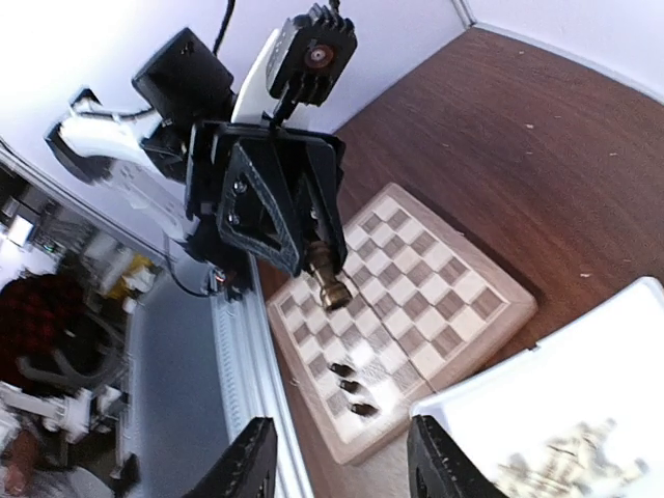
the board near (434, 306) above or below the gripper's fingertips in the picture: above
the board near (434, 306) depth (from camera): 0.39 m
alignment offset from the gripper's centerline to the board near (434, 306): right by 0.11 m; down by 0.13 m
